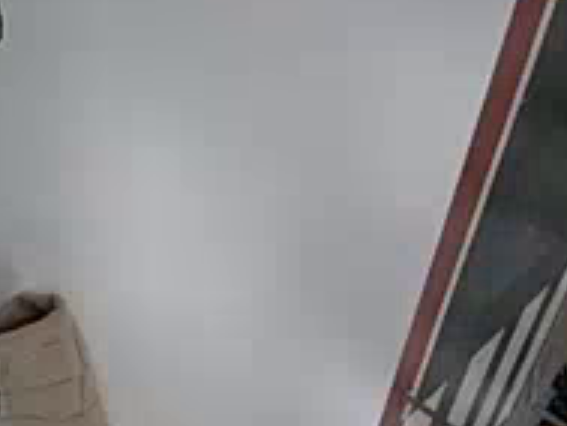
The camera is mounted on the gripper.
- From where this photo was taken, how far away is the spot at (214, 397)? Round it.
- 46 centimeters
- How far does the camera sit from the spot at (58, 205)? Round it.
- 28 centimeters
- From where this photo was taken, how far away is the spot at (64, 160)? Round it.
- 27 centimeters
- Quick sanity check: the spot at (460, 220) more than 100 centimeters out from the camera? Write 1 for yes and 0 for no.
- 1
